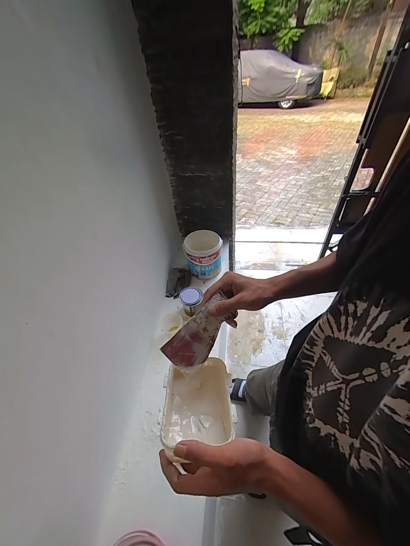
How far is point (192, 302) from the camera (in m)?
0.912
